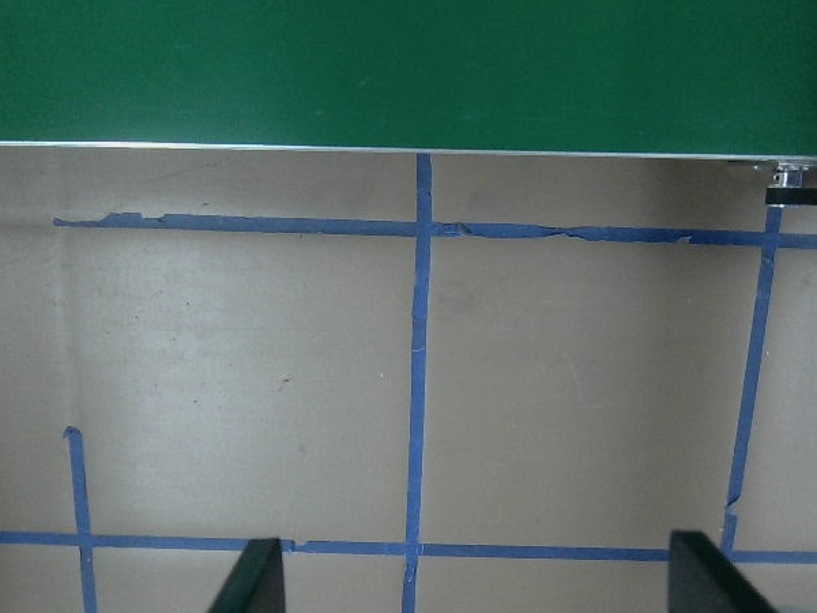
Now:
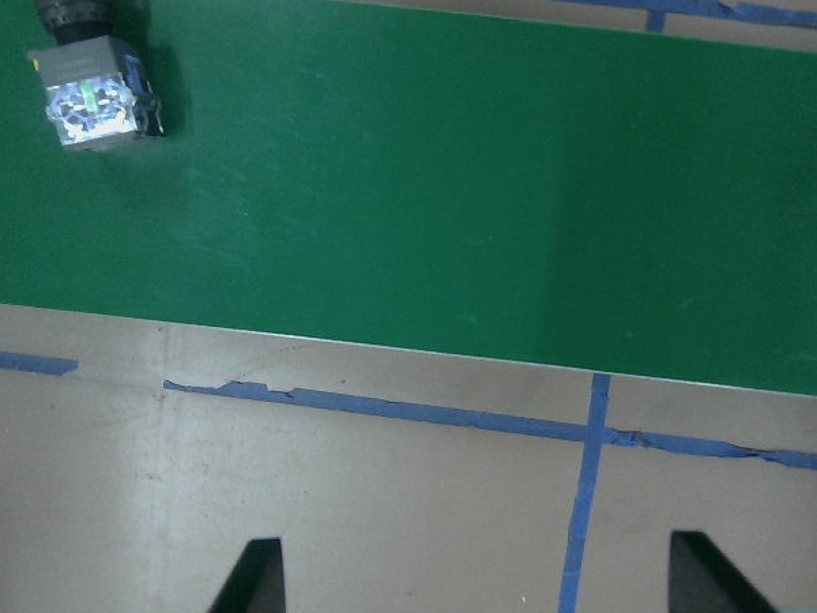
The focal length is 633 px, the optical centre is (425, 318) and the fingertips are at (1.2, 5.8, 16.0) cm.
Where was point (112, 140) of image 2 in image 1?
out of view
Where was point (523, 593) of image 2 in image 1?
[381, 370]
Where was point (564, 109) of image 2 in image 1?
out of view
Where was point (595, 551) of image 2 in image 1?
[436, 328]
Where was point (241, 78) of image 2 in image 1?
out of view
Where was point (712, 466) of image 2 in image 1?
[525, 246]
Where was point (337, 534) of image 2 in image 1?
[218, 336]
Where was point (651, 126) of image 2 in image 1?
out of view
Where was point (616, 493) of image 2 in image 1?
[447, 278]
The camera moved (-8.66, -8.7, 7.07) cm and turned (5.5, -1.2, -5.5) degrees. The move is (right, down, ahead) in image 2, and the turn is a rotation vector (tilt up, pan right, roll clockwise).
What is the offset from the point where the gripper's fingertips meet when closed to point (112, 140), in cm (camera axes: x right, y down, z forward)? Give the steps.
Match in image 1: out of view, so can't triangulate
Depth by eye ≈ 28.1 cm
Right of the camera = (x - centre x) * depth / focal length = (112 - 425) * 28.1 / 633 = -13.9 cm
Down from the camera = (y - centre y) * depth / focal length = (140 - 318) * 28.1 / 633 = -7.9 cm
From the fingertips = (right, down, depth) - fingertips = (-13.9, -7.9, 28.1) - (1.2, 5.8, 16.0) = (-15.1, -13.7, 12.1) cm
If I closed now, would that point be between the fingertips? no
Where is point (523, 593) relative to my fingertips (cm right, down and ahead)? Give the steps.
Match in image 1: (381, 370)
Lens distortion: small
Corrected for the turn = (381, 370) rotated by (-5.5, 1.2, 5.5) degrees = (386, 428)
Disparity in y = 428 - 593 = -165 px
Pixels from centre = 428 - 318 = 110 px
Depth = (focal length * move down - pixels from centre * move ahead) / disparity = (633 * (-8.7) - 110 * 7.07) / (-165) = (-5507.1 - 777.7) / (-165) = -6284.8 / (-165) = 38.1 cm
Right of the camera = (x - centre x) * depth / focal length = (523 - 425) * 38.1 / 633 = 5.9 cm
Down from the camera = (y - centre y) * depth / focal length = (593 - 318) * 38.1 / 633 = 16.6 cm
From the fingertips = (right, down, depth) - fingertips = (5.9, 16.6, 38.1) - (1.2, 5.8, 16.0) = (4.7, 10.8, 22.1) cm
If I closed now, would that point be between the fingertips? no
